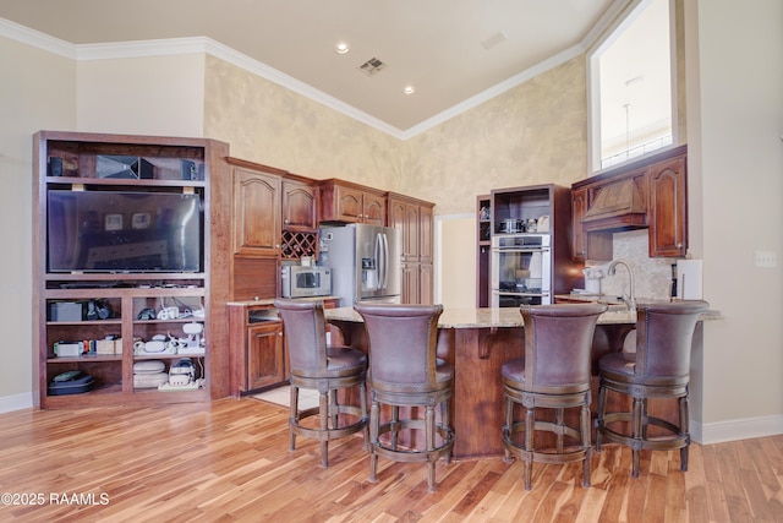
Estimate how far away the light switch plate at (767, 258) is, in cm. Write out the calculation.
Edges: (754, 259), (777, 259)
Real size ≈ 17.5 cm
Size in the image = 777 - 754 = 23 px
Focal length ≈ 410 px
Distance from the camera = focal length * real size / size in the image = 410 * 17.5 / 23 = 312.0 cm
